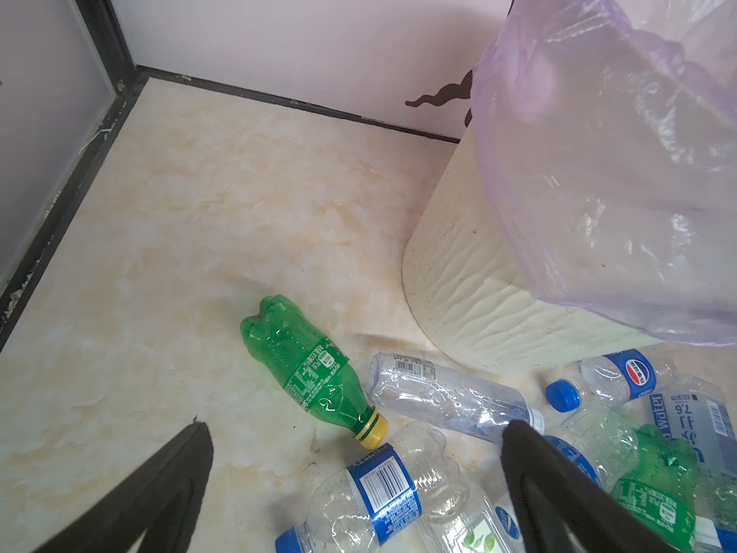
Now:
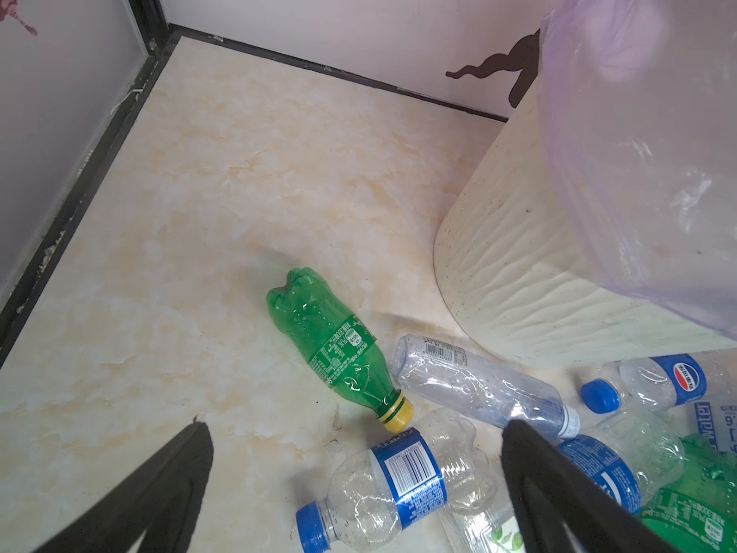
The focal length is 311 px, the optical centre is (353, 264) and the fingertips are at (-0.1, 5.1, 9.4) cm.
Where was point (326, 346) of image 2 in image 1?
[300, 369]
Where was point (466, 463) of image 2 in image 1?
[438, 473]
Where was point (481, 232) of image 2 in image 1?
[439, 252]
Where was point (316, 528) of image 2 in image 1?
out of view
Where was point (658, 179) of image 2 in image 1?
[566, 205]
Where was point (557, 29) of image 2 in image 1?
[479, 78]
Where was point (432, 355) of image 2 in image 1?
[402, 370]
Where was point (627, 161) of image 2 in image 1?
[542, 191]
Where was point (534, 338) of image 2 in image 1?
[494, 347]
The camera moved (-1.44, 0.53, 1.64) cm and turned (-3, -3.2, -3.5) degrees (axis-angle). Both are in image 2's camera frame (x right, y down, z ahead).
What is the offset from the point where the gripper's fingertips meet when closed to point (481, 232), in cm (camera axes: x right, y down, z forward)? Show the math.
Match in image 1: (439, 252)
Lens distortion: small
With the camera's turn undone = (439, 252) rotated by (3, 3.2, 3.5) degrees = (459, 241)
Disparity in x = 459 − 481 = -22 px
Pixels from centre = 459 − 353 = 106 px
Depth = (focal length × move right − pixels from centre × move ahead) / disparity = (311 × (-1.44) − 106 × 1.64) / (-22) = (-447.84 − 173.84) / (-22) = -621.68 / (-22) = 28.3 cm
Right of the camera ≈ 11.7 cm
Down from the camera ≈ -2.7 cm
From the fingertips = (right, down, depth) − fingertips = (11.7, -2.7, 28.3) − (-0.1, 5.1, 9.4) = (11.8, -7.8, 18.9) cm
Would the fingertips close on that exact spot? no
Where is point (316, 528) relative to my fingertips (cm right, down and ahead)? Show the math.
Match in image 1: out of view, so can't triangulate
Depth ≈ 22.9 cm
Right of the camera ≈ -2.8 cm
Down from the camera ≈ 18.2 cm
From the fingertips = (right, down, depth) − fingertips = (-2.8, 18.2, 22.9) − (-0.1, 5.1, 9.4) = (-2.7, 13.1, 13.5) cm
Would the fingertips close on that exact spot? no
